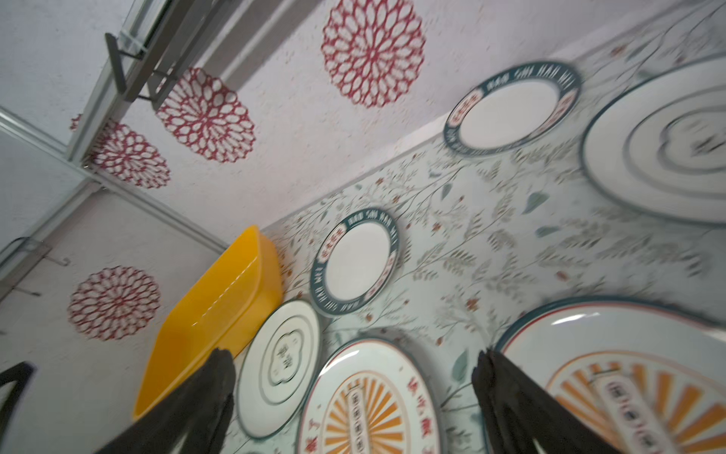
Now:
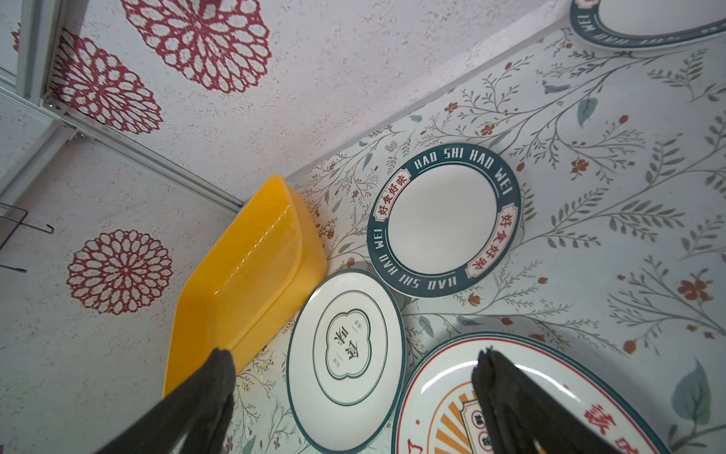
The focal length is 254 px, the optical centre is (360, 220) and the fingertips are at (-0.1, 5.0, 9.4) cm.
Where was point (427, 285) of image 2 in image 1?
[340, 308]
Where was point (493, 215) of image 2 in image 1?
[386, 258]
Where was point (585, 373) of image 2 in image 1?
[408, 357]
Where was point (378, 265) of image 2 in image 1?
[314, 295]
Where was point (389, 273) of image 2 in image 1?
[320, 301]
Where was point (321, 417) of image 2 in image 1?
[257, 415]
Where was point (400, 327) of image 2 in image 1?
[320, 340]
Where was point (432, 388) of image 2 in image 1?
[331, 381]
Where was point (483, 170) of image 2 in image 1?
[385, 227]
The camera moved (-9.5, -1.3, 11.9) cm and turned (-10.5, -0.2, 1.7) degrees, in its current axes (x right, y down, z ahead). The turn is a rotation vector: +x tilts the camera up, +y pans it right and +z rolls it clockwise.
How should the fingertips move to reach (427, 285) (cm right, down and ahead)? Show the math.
In image 1: (340, 308)
Lens distortion: small
With the camera's turn undone = (340, 308) rotated by (10.5, 0.2, -1.7) degrees = (344, 259)
Shift in x = 344 - 427 = -83 px
Pixels from centre = 344 - 360 = -16 px
Depth = (focal length * move right - pixels from centre * move ahead) / shift = (254 * (-9.5) - (-16) * 11.9) / (-83) = (-2413 - (-190.4)) / (-83) = -2222.6 / (-83) = 26.8 cm
Right of the camera: about 7.0 cm
Down from the camera: about 6.3 cm
From the fingertips = (right, down, depth) - fingertips = (7.0, 6.3, 26.8) - (-0.1, 5.0, 9.4) = (7.1, 1.3, 17.4) cm
If I closed now, would that point be between the fingertips? no
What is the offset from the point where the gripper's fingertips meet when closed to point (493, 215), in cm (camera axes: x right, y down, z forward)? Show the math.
In image 1: (386, 258)
Lens distortion: small
With the camera's turn undone = (386, 258) rotated by (10.5, 0.2, -1.7) degrees = (387, 210)
Shift in x = 387 - 493 = -106 px
Pixels from centre = 387 - 360 = 27 px
Depth = (focal length * move right - pixels from centre * move ahead) / shift = (254 * (-9.5) - 27 * 11.9) / (-106) = (-2413 - 321.3) / (-106) = -2734.3 / (-106) = 25.8 cm
Right of the camera = (x - centre x) * depth / focal length = (493 - 360) * 25.8 / 254 = 13.5 cm
Down from the camera = (y - centre y) * depth / focal length = (215 - 220) * 25.8 / 254 = -0.5 cm
From the fingertips = (right, down, depth) - fingertips = (13.5, -0.5, 25.8) - (-0.1, 5.0, 9.4) = (13.6, -5.5, 16.4) cm
If I closed now, would that point be between the fingertips? no
